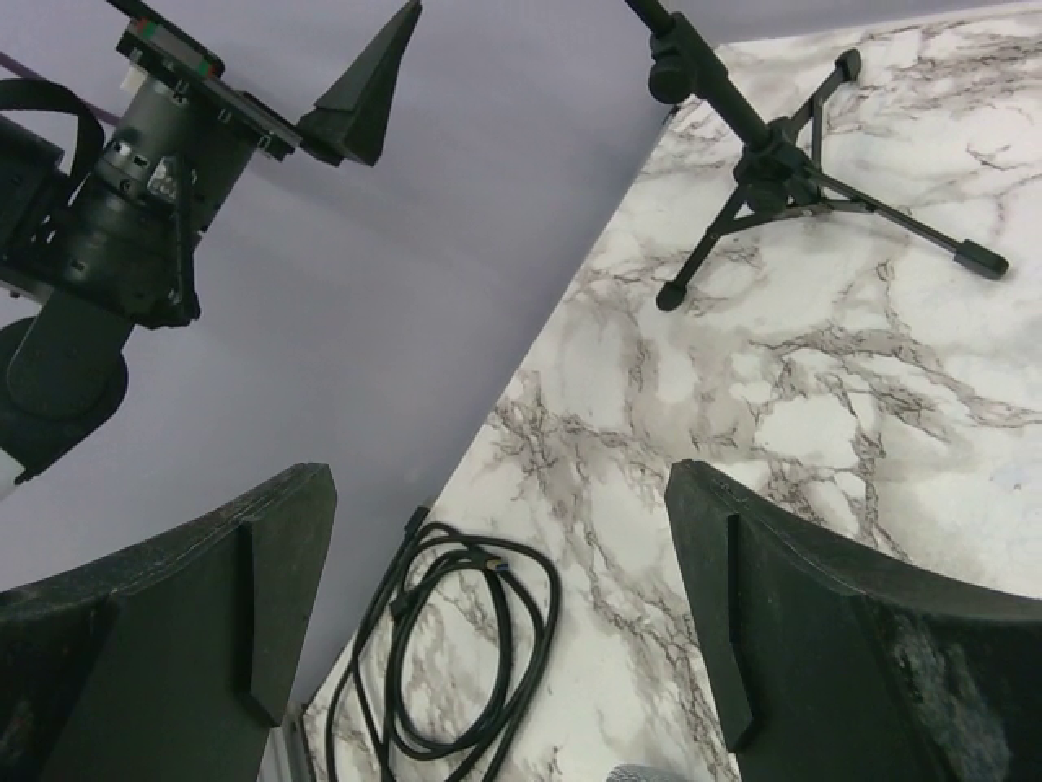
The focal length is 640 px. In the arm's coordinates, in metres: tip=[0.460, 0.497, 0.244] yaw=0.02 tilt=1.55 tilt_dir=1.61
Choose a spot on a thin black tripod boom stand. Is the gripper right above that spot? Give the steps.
Thin black tripod boom stand: pixel (783, 183)
Going straight down, the gripper lands at: (874, 664)
Offset right in the image ≈ 0.056 m, ignoring height (the point only appears left of the landing spot because of the viewpoint)
Offset up in the image ≈ 0.221 m
Image right, in the arm's axes = (cos(yaw), sin(yaw)) = (cos(0.02), sin(0.02)) = (1.000, 0.020)
Image up, in the arm's axes = (-sin(yaw), cos(yaw)) = (-0.020, 1.000)
Move = offset right × image right + offset up × image up = 0.056 × (1.000, 0.020) + 0.221 × (-0.020, 1.000) = (0.052, 0.222) m
Goal = tip + move = (0.460, 0.497) + (0.052, 0.222) = (0.512, 0.719) m
Length of the move = √(0.052² + 0.222²) = 0.228 m
Lined up (within 0.02 m)? 0.228 ≥ 0.02, so no
